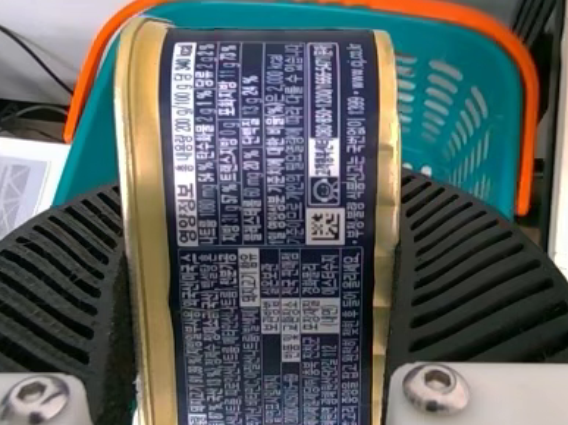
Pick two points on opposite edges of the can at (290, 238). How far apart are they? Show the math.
Real size ≈ 4.8 cm
Endpoints: (127, 249), (396, 232)
Size in pixels = √((396 − 127)² + (249 − 232)²) = 270 px
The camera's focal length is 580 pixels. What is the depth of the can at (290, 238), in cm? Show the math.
Depth = focal length × real size ÷ size in pixels = 580 × 4.8 ÷ 270 = 10.3 cm
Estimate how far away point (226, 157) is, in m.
0.099
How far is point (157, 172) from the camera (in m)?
0.099
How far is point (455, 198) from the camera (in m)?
0.117
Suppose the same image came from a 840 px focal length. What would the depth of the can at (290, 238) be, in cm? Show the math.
Depth = focal length × real size ÷ size in pixels = 840 × 4.8 ÷ 270 = 14.9 cm
